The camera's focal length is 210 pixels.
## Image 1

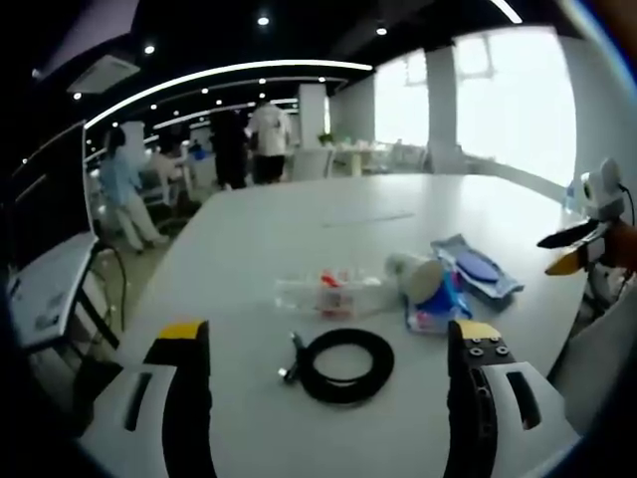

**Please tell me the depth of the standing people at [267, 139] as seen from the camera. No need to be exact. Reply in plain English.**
Looking through the camera, the standing people at [267, 139] is about 234 centimetres away.

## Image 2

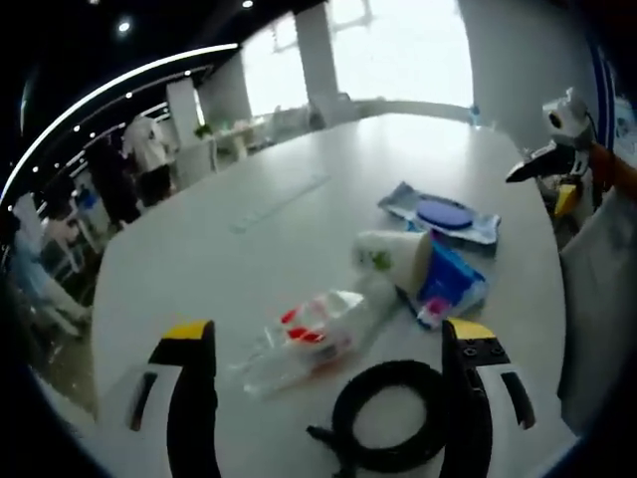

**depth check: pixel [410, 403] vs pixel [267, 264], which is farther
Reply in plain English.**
In terms of distance to the camera, between pixel [410, 403] and pixel [267, 264] the larger belongs to pixel [267, 264].

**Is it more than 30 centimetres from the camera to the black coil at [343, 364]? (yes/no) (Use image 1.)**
no

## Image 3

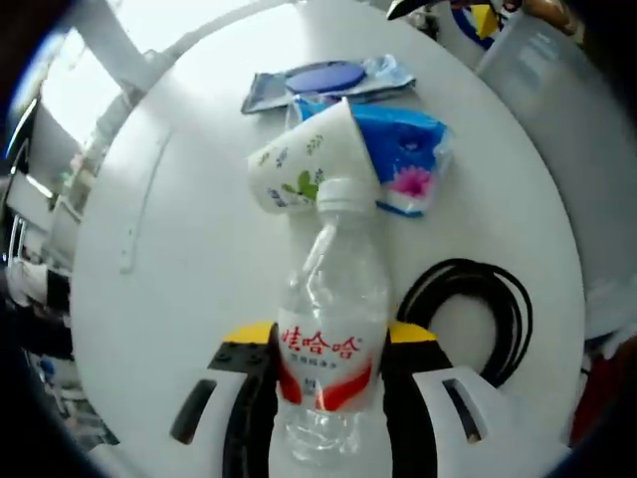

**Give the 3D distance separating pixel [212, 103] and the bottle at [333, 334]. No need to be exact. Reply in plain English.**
The distance from pixel [212, 103] to the bottle at [333, 334] is 40 centimetres.

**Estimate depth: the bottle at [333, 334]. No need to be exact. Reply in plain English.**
From where the picture was taken, the bottle at [333, 334] is about 7 centimetres away.

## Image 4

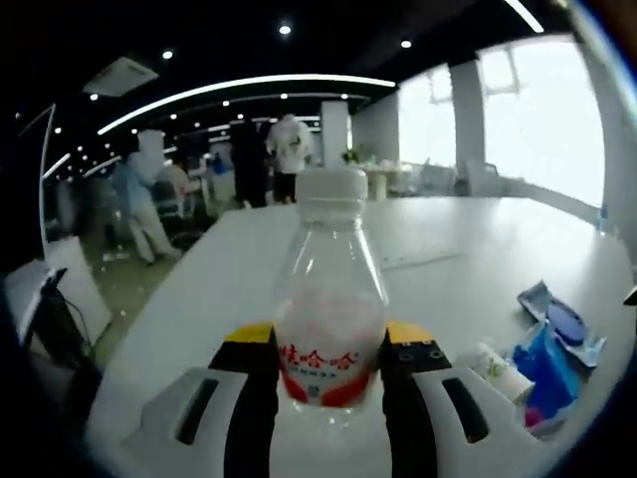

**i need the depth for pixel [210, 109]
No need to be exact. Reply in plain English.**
The depth of pixel [210, 109] is 398 centimetres.

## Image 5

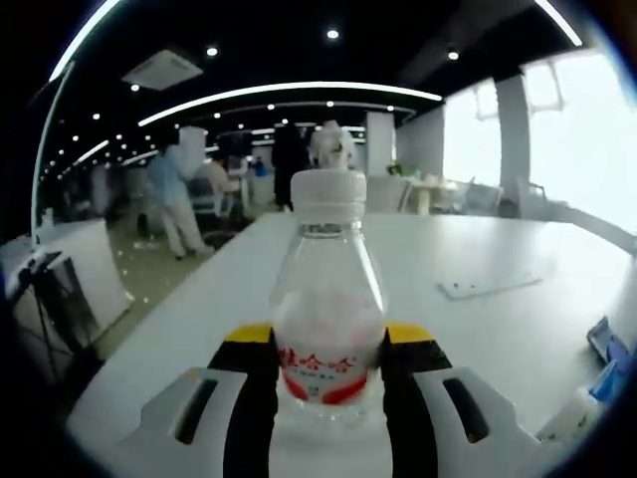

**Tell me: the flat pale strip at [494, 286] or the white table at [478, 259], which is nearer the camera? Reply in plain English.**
Of the two, the flat pale strip at [494, 286] and the white table at [478, 259], the one nearest the camera is the flat pale strip.

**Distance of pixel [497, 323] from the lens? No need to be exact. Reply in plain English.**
From the lens, pixel [497, 323] is about 20 centimetres away.

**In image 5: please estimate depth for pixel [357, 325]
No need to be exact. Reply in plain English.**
Pixel [357, 325] lies at roughly 8 centimetres from the camera.

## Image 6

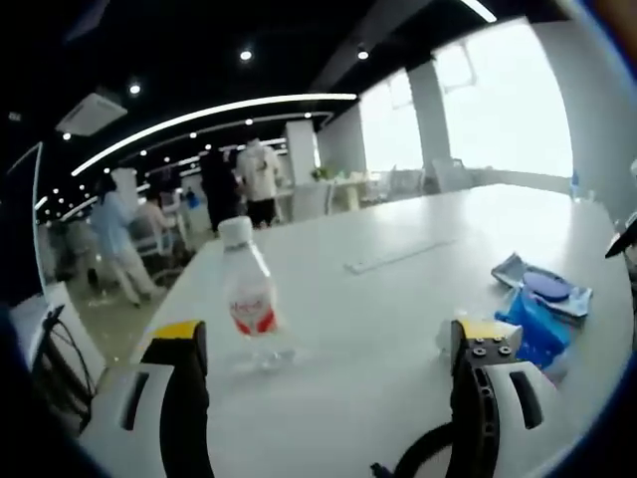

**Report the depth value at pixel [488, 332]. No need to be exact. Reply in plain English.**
The picture puts pixel [488, 332] at a depth of 8 centimetres.

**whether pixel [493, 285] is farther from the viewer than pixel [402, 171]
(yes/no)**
no

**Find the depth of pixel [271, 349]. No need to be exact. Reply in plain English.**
The distance from the camera to pixel [271, 349] is 21 centimetres.

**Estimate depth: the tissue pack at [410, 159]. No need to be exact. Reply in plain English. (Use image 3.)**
From the look of it, the tissue pack at [410, 159] is 15 centimetres from the camera.

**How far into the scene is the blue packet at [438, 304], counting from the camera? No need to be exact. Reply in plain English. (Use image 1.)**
Relative to the camera, the blue packet at [438, 304] sits at a depth of 25 centimetres.

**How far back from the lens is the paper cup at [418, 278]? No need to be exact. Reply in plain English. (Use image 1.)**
The distance between the lens and the paper cup at [418, 278] is 26 centimetres.

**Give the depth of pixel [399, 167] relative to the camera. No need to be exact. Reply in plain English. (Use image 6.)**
Pixel [399, 167] appears at a camera distance of 277 centimetres.

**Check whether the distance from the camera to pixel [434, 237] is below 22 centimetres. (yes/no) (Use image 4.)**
no

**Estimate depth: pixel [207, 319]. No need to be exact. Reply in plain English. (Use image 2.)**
Pixel [207, 319] is at a depth of 23 centimetres.

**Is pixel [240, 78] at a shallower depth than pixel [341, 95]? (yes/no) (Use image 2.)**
no

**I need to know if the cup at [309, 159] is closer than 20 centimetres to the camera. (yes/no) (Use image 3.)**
yes

